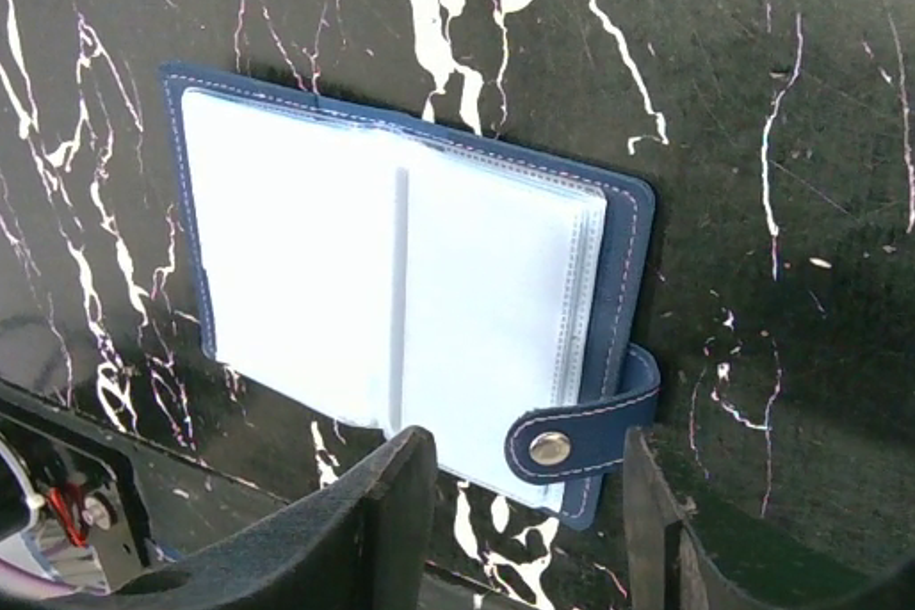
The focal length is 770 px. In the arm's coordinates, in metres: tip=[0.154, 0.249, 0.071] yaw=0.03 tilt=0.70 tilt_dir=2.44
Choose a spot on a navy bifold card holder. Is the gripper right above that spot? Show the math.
Navy bifold card holder: at (419, 255)
Going straight down, the gripper lands at: (651, 341)
Error right in the picture: about -0.064 m
Error up in the picture: about 0.016 m
Picture right, in the arm's axes = (cos(yaw), sin(yaw)) = (cos(0.03), sin(0.03)) = (1.000, 0.030)
Picture up, in the arm's axes = (-sin(yaw), cos(yaw)) = (-0.030, 1.000)
Move = error right * picture right + error up * picture up = -0.064 * (1.000, 0.030) + 0.016 * (-0.030, 1.000) = (-0.064, 0.014) m
Target = tip + move = (0.154, 0.249) + (-0.064, 0.014) = (0.090, 0.263) m
Distance to move = sqrt((-0.064)^2 + 0.014^2) = 0.066 m
Lined up (within 0.02 m)? 0.066 >= 0.02, so no
